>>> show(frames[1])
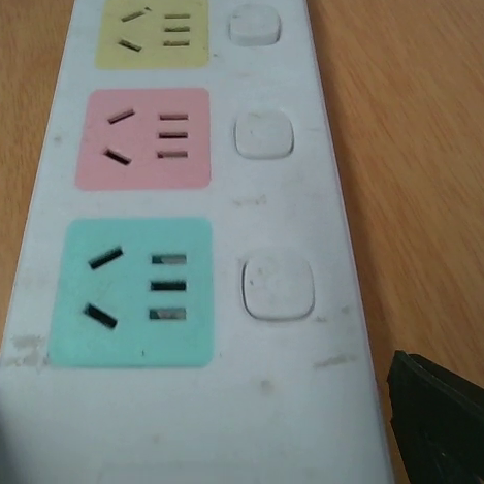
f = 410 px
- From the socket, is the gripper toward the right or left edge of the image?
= right
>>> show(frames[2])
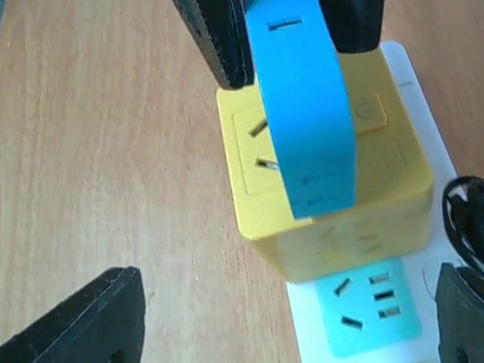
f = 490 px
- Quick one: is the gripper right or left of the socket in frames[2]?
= left
